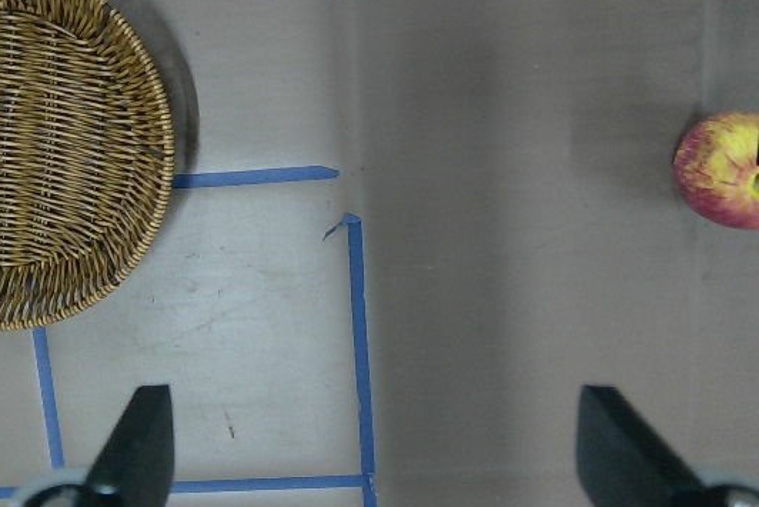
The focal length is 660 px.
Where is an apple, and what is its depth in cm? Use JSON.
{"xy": [716, 162], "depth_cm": 39.2}
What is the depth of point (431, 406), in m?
0.486
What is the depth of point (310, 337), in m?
0.481
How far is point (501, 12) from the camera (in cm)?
43.8
